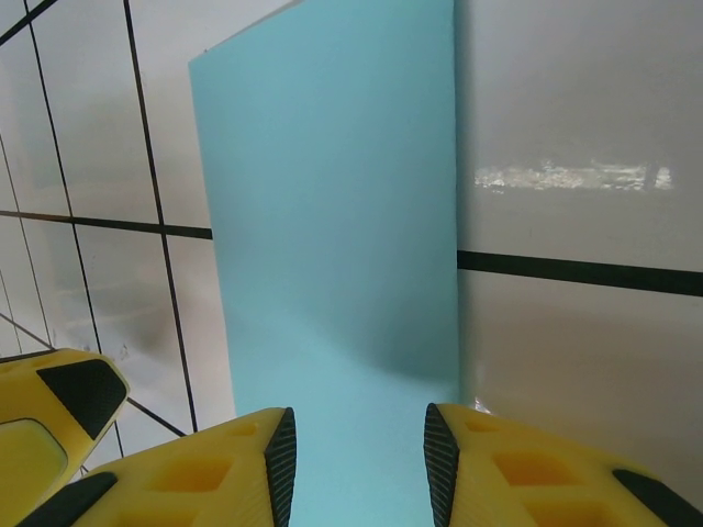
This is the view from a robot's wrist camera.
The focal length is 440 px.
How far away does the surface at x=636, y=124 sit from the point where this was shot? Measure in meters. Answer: ~0.07 meters
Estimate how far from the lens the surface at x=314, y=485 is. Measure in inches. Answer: ~6 inches
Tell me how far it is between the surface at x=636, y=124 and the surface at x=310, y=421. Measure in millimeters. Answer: ~117 millimeters
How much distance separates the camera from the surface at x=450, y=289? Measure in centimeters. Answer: ~10 centimeters
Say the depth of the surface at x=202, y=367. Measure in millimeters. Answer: ~178 millimeters
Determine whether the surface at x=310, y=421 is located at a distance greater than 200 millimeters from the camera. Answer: No
